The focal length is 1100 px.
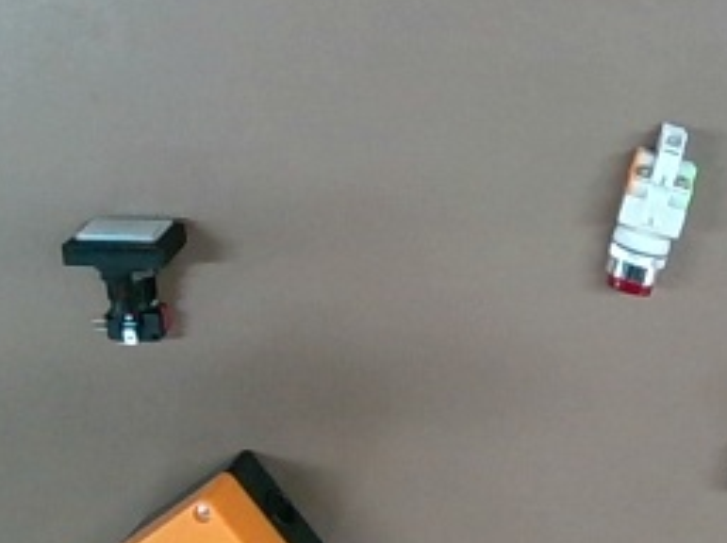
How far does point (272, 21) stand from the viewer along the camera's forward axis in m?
0.55

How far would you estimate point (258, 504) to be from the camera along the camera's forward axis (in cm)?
58.5

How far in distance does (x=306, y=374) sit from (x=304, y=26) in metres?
0.18

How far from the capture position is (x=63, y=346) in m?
0.62

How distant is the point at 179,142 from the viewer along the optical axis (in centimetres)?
57.7

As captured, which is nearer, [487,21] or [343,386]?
[487,21]

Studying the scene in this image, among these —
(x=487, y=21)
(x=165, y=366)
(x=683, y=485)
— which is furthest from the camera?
(x=165, y=366)

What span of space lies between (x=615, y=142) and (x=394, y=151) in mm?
111

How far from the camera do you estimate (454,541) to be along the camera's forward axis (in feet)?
1.97

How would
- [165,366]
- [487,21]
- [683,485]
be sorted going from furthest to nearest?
[165,366]
[683,485]
[487,21]

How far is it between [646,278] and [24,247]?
32.1 centimetres

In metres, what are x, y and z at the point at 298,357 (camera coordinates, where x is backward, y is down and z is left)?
(-0.592, 0.044, 0.031)

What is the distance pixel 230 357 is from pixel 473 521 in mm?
155

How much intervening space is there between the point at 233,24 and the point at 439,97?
10.9 centimetres

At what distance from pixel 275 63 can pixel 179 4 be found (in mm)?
55

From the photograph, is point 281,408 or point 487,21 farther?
point 281,408

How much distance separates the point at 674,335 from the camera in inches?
21.54

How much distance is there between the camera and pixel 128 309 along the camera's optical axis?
1.918 feet

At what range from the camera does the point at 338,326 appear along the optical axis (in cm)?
58.3

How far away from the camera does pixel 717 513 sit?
1.855ft

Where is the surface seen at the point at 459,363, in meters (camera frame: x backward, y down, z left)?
(-0.575, 0.047, -0.051)

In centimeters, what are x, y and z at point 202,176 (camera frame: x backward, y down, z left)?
(-57.9, -4.9, 7.9)

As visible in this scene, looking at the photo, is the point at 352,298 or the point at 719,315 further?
the point at 352,298
